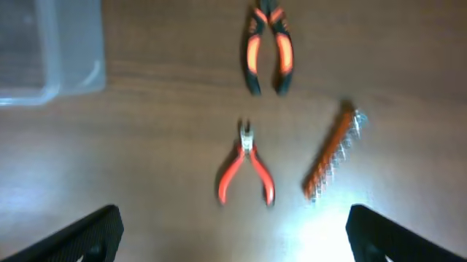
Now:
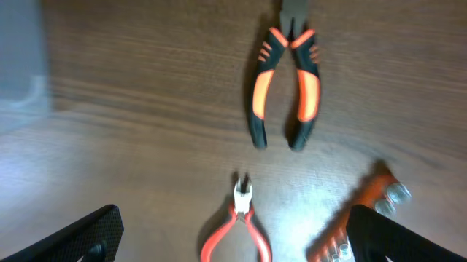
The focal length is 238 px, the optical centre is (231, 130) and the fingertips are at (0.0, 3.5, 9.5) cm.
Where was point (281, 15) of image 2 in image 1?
[260, 0]
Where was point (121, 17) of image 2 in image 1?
[155, 13]
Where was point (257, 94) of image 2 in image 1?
[250, 54]
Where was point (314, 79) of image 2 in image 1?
[288, 41]
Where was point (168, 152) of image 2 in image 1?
[188, 108]
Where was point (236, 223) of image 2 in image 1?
[244, 160]
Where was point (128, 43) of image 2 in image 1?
[159, 30]
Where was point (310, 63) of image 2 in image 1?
[283, 31]
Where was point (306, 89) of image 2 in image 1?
[283, 48]
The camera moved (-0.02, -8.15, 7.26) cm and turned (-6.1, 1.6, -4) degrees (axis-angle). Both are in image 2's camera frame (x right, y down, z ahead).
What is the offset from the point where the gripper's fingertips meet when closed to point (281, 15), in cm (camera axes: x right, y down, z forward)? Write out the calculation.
Same point in image 1: (260, 0)
Lens distortion: small
With the camera's turn undone = (260, 0) rotated by (6.1, -1.6, 4) degrees = (265, -32)
Disparity in y = -32 - 15 = -47 px
Pixels from centre = -32 - 130 = -162 px
Depth = (focal length × move down - pixels from centre × move ahead) / disparity = (238 × (-8.15) - (-162) × 7.26) / (-47) = (-1939.7 - (-1176.12)) / (-47) = -763.58 / (-47) = 16.2 cm
Right of the camera = (x - centre x) × depth / focal length = (281 - 231) × 16.2 / 238 = 3.4 cm
Down from the camera = (y - centre y) × depth / focal length = (15 - 130) × 16.2 / 238 = -7.8 cm
From the fingertips = (right, down, depth) - fingertips = (3.4, -7.8, 16.2) - (0.0, 3.5, 9.5) = (3.4, -11.3, 6.7) cm
Between the fingers? no
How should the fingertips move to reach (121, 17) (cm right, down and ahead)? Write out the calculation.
Same point in image 1: (155, 13)
Lens distortion: small
With the camera's turn undone = (155, 13) rotated by (6.1, -1.6, 4) degrees = (152, -27)
Disparity in y = -27 - 17 = -44 px
Pixels from centre = -27 - 130 = -157 px
Depth = (focal length × move down - pixels from centre × move ahead) / disparity = (238 × (-8.15) - (-157) × 7.26) / (-44) = (-1939.7 - (-1139.82)) / (-44) = -799.88 / (-44) = 18.2 cm
Right of the camera ≈ -8.5 cm
Down from the camera ≈ -8.8 cm
From the fingertips = (right, down, depth) - fingertips = (-8.5, -8.8, 18.2) - (0.0, 3.5, 9.5) = (-8.5, -12.3, 8.7) cm
Between the fingers? no
